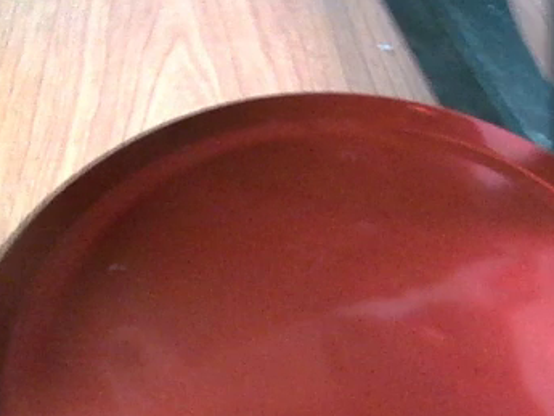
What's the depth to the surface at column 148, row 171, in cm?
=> 7.2
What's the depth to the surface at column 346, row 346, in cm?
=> 6.1
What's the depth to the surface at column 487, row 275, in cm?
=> 6.5
